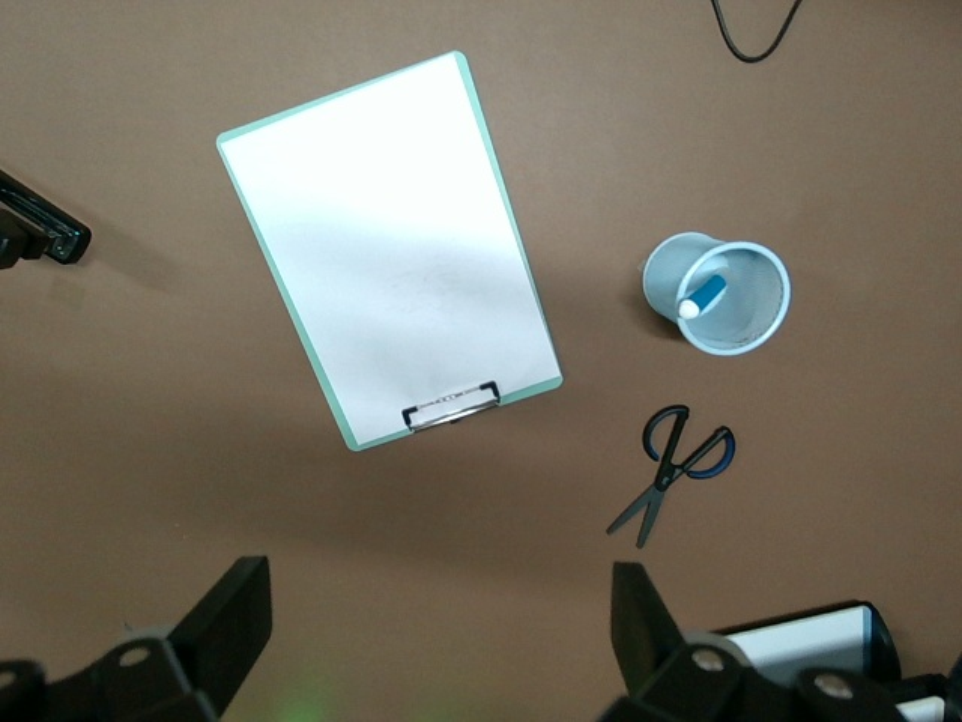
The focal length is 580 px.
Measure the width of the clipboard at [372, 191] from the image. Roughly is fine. That'd be about 22 cm.
